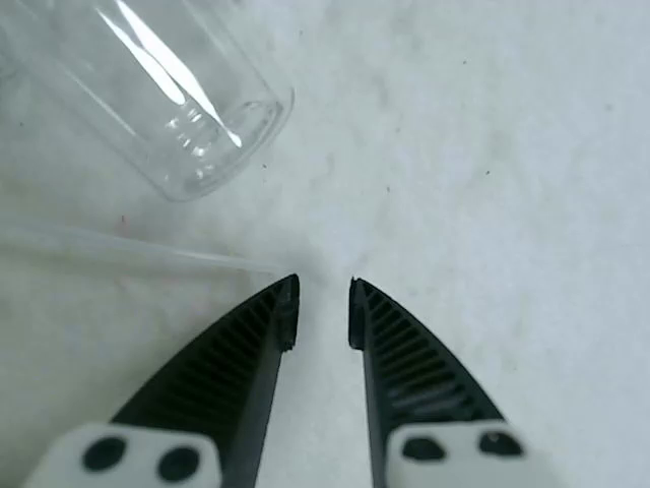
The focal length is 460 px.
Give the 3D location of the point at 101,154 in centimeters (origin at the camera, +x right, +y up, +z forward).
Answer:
(-6.9, 2.7, 13.7)

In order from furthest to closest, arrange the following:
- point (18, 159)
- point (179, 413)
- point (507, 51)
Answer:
point (507, 51) → point (18, 159) → point (179, 413)

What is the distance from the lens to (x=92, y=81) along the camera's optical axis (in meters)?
0.13

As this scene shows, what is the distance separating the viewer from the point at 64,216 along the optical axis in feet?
0.43

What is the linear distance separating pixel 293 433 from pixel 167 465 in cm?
10.5

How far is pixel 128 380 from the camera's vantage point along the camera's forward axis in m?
0.14

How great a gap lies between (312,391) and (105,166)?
4.10 inches

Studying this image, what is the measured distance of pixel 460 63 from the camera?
18.4 cm

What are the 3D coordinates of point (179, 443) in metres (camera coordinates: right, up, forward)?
(-0.024, -0.031, 0.072)

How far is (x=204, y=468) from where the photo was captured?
0.07 meters

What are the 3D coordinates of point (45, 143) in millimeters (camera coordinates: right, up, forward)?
(-80, 28, 128)

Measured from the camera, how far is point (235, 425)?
0.273 ft

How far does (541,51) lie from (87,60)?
173 mm

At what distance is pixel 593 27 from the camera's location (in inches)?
7.85

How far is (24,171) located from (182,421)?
0.289 ft

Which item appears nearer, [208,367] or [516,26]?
[208,367]

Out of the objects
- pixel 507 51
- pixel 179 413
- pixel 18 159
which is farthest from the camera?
pixel 507 51

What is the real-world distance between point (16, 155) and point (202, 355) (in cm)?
7.9

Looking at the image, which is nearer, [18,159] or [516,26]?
[18,159]

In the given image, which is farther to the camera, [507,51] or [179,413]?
[507,51]

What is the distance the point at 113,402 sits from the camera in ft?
0.46

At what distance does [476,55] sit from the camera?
0.610ft
